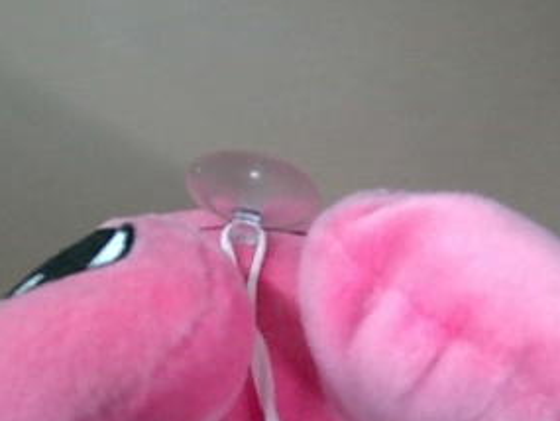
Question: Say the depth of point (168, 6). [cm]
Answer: 38.0

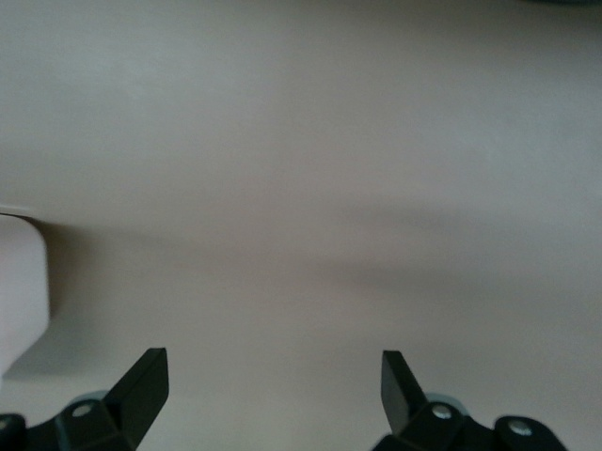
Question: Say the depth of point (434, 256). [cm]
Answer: 53.8

